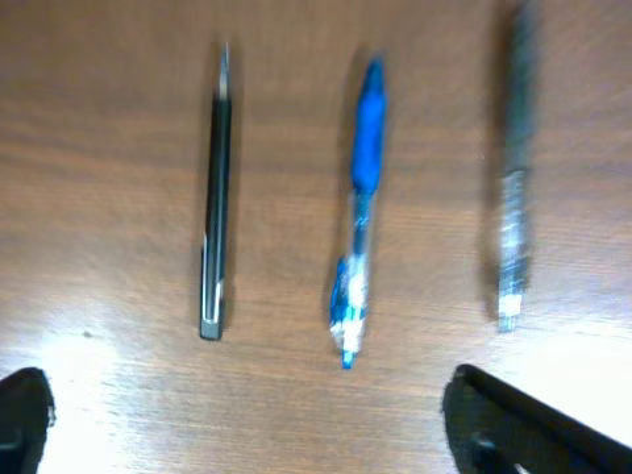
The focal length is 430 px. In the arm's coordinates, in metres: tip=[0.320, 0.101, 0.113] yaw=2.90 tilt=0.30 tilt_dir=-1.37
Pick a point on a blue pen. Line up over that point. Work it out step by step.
Blue pen: pixel (348, 308)
Spot straight below the gripper: (284, 263)
Error right in the picture ≈ 0.031 m
Error up in the picture ≈ -0.020 m
Picture right, in the arm's axes = (cos(yaw), sin(yaw)) = (cos(2.90), sin(2.90)) = (-0.971, 0.239)
Picture up, in the arm's axes = (-sin(yaw), cos(yaw)) = (-0.239, -0.971)
Move = error right × picture right + error up × picture up = 0.031 × (-0.971, 0.239) + (-0.020) × (-0.239, -0.971) = (-0.025, 0.027) m
New position = tip + move = (0.320, 0.101) + (-0.025, 0.027) = (0.295, 0.128) m
Distance to move = √((-0.025)² + 0.027²) = 0.037 m
Lined up to begin with (within 0.02 m)? 0.037 ≥ 0.02, so no
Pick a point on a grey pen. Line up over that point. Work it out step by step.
Grey pen: pixel (514, 236)
Spot straight below the gripper: (284, 263)
Error right in the picture ≈ 0.103 m
Error up in the picture ≈ 0.017 m
Picture right, in the arm's axes = (cos(yaw), sin(yaw)) = (cos(2.90), sin(2.90)) = (-0.971, 0.239)
Picture up, in the arm's axes = (-sin(yaw), cos(yaw)) = (-0.239, -0.971)
Move = error right × picture right + error up × picture up = 0.103 × (-0.971, 0.239) + 0.017 × (-0.239, -0.971) = (-0.104, 0.008) m
New position = tip + move = (0.320, 0.101) + (-0.104, 0.008) = (0.216, 0.109) m
Distance to move = √((-0.104)² + 0.008²) = 0.104 m
Lined up to begin with (within 0.02 m)? 0.104 ≥ 0.02, so no
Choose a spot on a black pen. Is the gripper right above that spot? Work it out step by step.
Black pen: pixel (213, 269)
Spot straight below the gripper: (284, 263)
Error right in the picture ≈ -0.034 m
Error up in the picture ≈ -0.003 m
Picture right, in the arm's axes = (cos(yaw), sin(yaw)) = (cos(2.90), sin(2.90)) = (-0.971, 0.239)
Picture up, in the arm's axes = (-sin(yaw), cos(yaw)) = (-0.239, -0.971)
Move = error right × picture right + error up × picture up = -0.034 × (-0.971, 0.239) + (-0.003) × (-0.239, -0.971) = (0.034, -0.005) m
New position = tip + move = (0.320, 0.101) + (0.034, -0.005) = (0.354, 0.096) m
Distance to move = √(0.034² + (-0.005)²) = 0.034 m
Lined up (within 0.02 m)? 0.034 ≥ 0.02, so no
